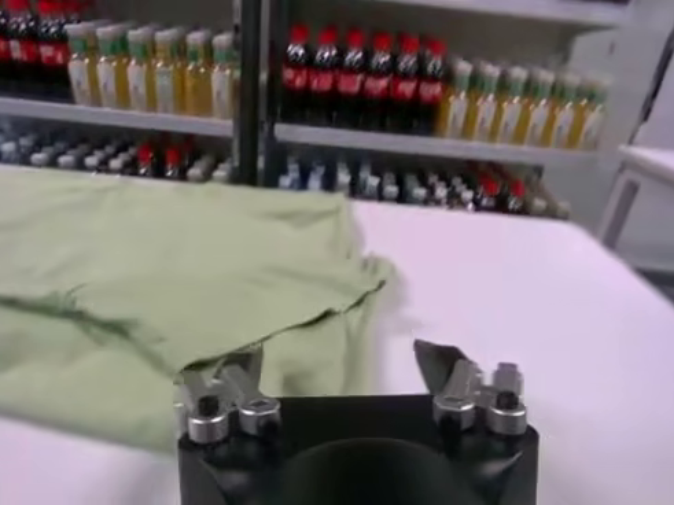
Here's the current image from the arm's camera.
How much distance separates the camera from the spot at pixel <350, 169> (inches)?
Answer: ~55.8 inches
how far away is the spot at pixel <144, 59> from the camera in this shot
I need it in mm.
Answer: ~1163 millimetres
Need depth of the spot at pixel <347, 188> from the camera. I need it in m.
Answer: ~1.289 metres
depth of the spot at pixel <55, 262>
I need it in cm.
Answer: ~35.3 centimetres
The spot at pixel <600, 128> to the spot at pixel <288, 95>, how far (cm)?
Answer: ~84.1 centimetres
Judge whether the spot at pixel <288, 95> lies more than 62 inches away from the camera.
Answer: no
